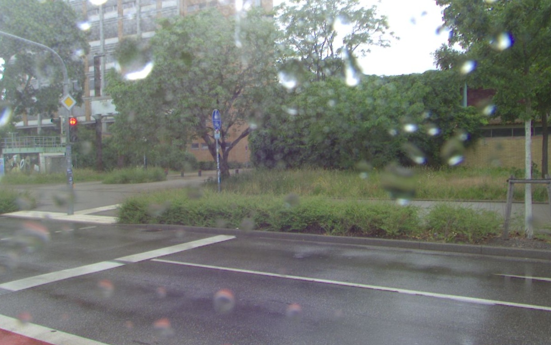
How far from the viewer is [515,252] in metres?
7.84

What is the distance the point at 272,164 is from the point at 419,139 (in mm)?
9257

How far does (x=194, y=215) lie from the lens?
11.1 meters

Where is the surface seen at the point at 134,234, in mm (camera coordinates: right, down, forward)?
(-3318, 1409, 10365)

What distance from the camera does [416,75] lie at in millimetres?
26516

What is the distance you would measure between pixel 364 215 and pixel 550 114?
10.3m

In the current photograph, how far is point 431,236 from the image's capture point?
9256 mm

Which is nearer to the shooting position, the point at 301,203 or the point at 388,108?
the point at 301,203

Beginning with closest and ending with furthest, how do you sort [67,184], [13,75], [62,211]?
[62,211] → [67,184] → [13,75]

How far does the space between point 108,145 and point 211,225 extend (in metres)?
38.3

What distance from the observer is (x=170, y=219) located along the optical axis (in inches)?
457

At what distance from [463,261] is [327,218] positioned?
290cm

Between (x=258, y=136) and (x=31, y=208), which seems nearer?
(x=31, y=208)

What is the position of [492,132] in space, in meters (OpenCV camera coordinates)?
(11.97, -2.16, 26.18)

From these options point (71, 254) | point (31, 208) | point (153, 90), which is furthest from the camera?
point (153, 90)

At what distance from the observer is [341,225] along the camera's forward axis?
9.66 meters

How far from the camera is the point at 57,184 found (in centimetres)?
2934

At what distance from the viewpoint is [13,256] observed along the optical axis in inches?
299

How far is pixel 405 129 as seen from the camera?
21.6m

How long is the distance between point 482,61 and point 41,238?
9.70 m

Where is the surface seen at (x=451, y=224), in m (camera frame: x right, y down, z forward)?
(3.35, 0.95, 8.95)

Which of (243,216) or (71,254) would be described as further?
(243,216)

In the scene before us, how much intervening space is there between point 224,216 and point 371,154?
1428 cm
